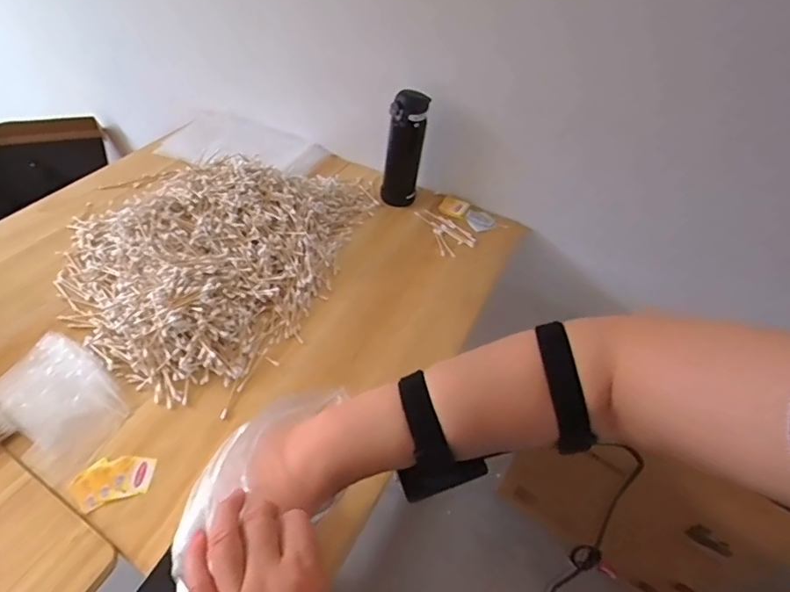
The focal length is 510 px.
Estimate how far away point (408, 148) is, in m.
0.893
